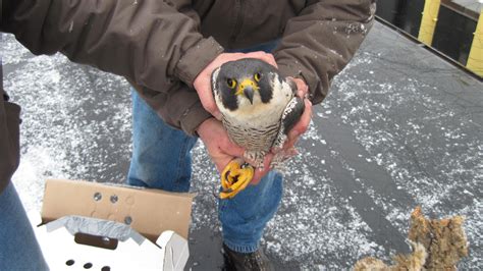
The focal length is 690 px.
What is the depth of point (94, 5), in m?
1.43
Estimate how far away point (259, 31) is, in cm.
163.8
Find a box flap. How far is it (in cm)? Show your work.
Pixel: (119, 206)
Opposite edges: (44, 196), (189, 216)
Span in the image = √((189 - 44)² + (216 - 196)²) = 146 px
True span ≈ 36.0 cm
Distance from the camera = focal length · true span / span in the image = 690 · 36.0 / 146 = 170.1 cm
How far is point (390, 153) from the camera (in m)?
2.29
